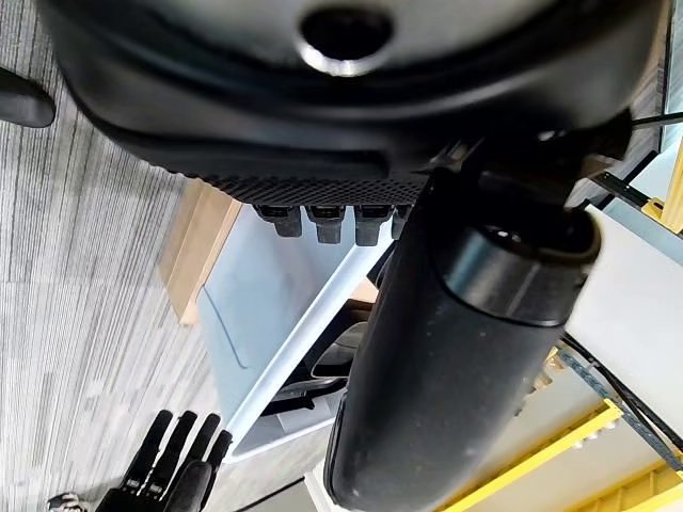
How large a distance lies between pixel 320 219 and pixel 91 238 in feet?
2.428

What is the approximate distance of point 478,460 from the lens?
8.5 centimetres

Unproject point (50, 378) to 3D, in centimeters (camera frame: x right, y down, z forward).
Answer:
(-82.8, 28.9, 86.9)

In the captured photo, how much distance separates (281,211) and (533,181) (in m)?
0.092

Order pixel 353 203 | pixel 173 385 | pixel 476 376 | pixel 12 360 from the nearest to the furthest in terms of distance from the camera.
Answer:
1. pixel 476 376
2. pixel 353 203
3. pixel 12 360
4. pixel 173 385

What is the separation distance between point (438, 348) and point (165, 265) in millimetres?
854

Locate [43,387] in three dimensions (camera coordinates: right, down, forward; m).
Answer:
(-0.858, 0.318, 0.876)

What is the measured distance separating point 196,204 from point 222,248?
0.425 ft

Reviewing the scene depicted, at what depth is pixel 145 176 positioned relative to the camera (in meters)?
0.632

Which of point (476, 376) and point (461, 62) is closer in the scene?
point (461, 62)

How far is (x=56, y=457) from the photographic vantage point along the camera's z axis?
1105mm

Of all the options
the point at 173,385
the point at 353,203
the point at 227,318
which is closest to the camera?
the point at 353,203

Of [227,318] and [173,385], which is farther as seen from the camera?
[173,385]

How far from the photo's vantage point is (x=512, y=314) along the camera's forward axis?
2.45 inches

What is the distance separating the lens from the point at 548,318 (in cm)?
6.4

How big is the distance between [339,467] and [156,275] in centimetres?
87.9

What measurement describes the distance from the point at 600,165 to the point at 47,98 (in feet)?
2.358

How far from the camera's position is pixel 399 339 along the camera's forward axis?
72 millimetres

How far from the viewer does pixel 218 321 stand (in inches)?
23.99

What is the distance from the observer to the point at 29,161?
0.530m

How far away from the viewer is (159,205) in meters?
0.687

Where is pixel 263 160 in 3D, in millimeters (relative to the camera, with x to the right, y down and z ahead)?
(-19, -22, 65)

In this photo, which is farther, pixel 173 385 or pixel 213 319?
pixel 173 385
